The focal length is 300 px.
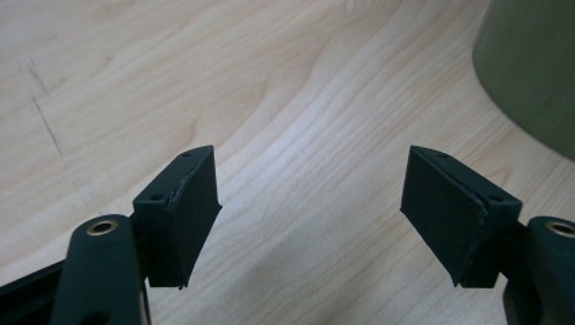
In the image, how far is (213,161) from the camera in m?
0.099

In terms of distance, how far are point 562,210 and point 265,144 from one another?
14.0cm

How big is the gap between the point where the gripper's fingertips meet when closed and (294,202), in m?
0.028

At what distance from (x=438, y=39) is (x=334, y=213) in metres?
0.149

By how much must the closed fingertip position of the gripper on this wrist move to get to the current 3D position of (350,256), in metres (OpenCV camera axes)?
(0.017, 0.032, 0.010)

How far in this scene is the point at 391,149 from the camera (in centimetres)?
15.2

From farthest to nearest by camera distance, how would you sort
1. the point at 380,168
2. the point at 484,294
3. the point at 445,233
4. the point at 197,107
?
the point at 197,107
the point at 380,168
the point at 484,294
the point at 445,233

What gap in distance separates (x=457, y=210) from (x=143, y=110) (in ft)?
0.564

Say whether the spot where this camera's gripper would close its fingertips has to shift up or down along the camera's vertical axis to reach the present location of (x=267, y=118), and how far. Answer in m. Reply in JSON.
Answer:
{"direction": "up", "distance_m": 0.033}

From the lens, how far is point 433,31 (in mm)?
204

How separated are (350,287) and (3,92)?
245 mm

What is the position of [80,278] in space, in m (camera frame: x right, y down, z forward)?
(-0.038, 0.021, 0.053)

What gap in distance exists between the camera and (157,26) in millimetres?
226

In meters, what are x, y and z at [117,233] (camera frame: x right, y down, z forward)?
(-0.038, 0.016, 0.065)

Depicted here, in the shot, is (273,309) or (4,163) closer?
(273,309)

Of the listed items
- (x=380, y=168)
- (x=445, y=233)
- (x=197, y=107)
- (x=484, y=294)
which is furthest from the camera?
(x=197, y=107)

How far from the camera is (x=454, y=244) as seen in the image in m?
0.077

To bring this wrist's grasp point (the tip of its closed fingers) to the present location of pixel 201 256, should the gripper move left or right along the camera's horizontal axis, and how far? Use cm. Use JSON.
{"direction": "left", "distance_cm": 4.7}

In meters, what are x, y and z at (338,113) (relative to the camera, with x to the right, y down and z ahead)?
(0.029, -0.028, 0.167)

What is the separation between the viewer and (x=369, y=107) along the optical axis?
16.8 cm

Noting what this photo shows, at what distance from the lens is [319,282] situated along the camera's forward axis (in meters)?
0.119

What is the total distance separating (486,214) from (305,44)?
169 mm

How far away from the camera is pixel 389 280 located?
0.386ft

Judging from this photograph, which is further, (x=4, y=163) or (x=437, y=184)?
(x=4, y=163)

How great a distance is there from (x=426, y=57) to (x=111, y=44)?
0.223 metres

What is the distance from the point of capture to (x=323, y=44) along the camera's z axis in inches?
7.97

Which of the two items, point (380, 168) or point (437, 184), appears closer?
point (437, 184)
